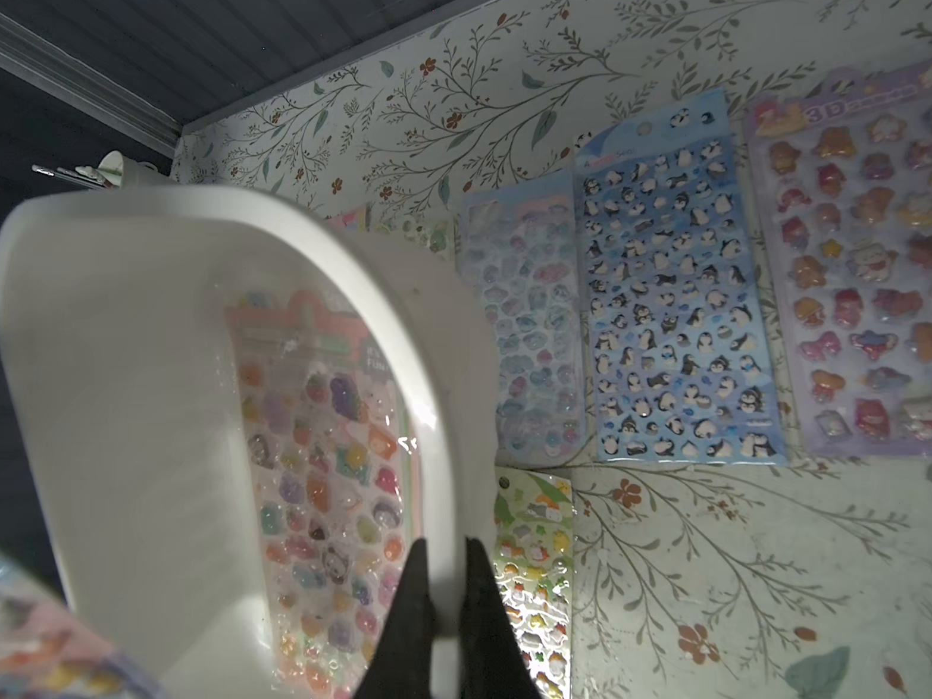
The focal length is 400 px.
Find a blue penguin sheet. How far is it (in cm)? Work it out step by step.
Location: (679, 345)
Edges: (640, 116), (693, 460)
Span in pixels = sqrt((693 - 640)^2 + (460 - 116)^2) = 348 px
Real span ≈ 21.7 cm
Distance from the camera = focal length * real span / span in pixels = 400 * 21.7 / 348 = 24.9 cm
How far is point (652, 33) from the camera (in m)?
0.292
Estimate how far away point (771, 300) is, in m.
0.229
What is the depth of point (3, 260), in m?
0.105
